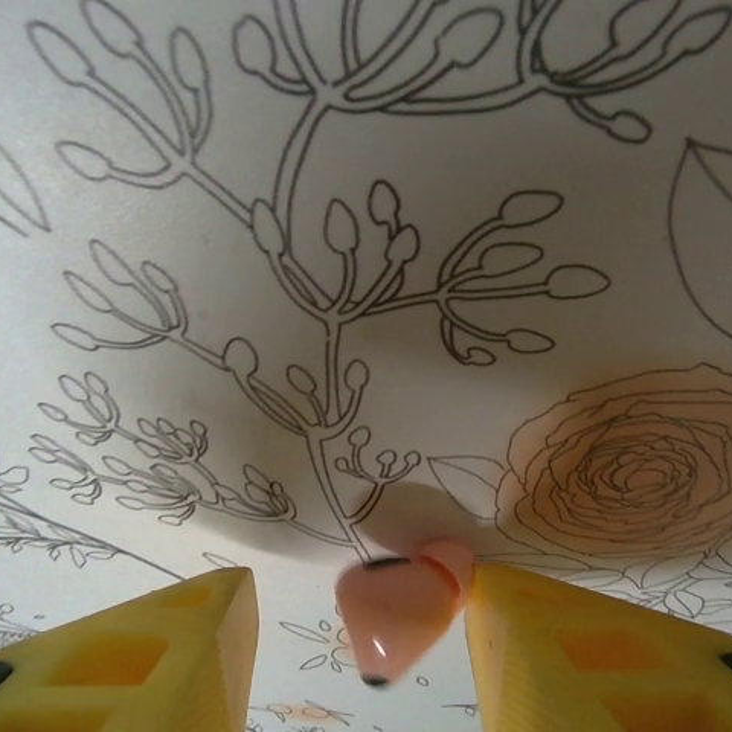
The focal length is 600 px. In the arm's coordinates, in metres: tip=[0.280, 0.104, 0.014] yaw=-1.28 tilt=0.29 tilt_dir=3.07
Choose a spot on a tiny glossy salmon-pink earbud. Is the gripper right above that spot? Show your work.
Tiny glossy salmon-pink earbud: pixel (398, 609)
Spot straight below the gripper: (361, 592)
Error right in the image ~ 0.005 m
Error up in the image ~ 0.007 m, after correcting for the viewing angle (in raw pixels, the point is below the landing spot)
Image right, in the arm's axes = (cos(yaw), sin(yaw)) = (cos(-1.28), sin(-1.28)) = (0.287, -0.958)
Image up, in the arm's axes = (-sin(yaw), cos(yaw)) = (0.958, 0.287)
Move = error right * image right + error up * image up = 0.005 * (0.287, -0.958) + 0.007 * (0.958, 0.287) = (0.008, -0.003) m
Goal = tip + move = (0.280, 0.104) + (0.008, -0.003) = (0.288, 0.101) m
Length of the move = sqrt(0.008**2 + (-0.003)**2) = 0.009 m
Lined up (within 0.02 m)? 0.009 < 0.02, so yes
